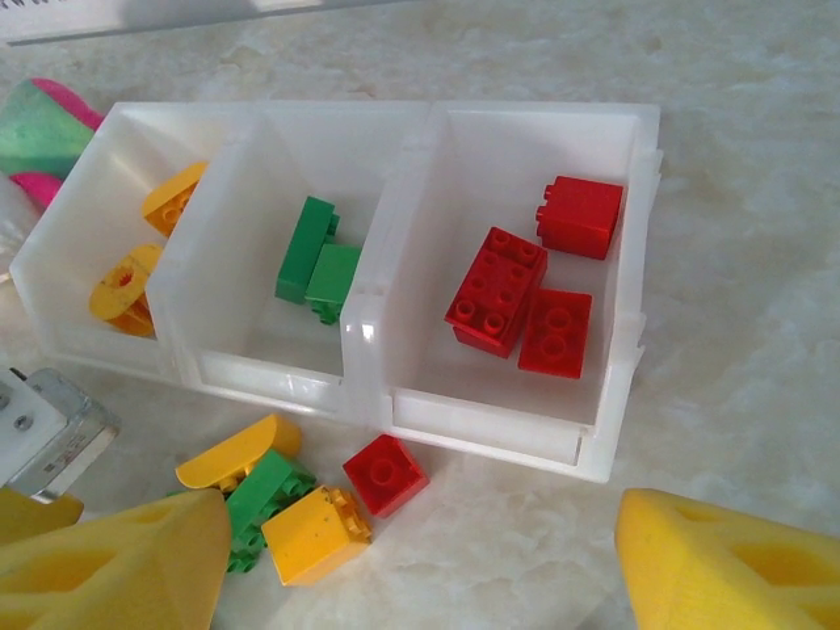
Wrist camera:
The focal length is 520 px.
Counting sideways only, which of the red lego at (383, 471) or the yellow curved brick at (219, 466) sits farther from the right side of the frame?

the yellow curved brick

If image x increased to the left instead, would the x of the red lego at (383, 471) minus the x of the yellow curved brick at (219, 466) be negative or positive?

negative

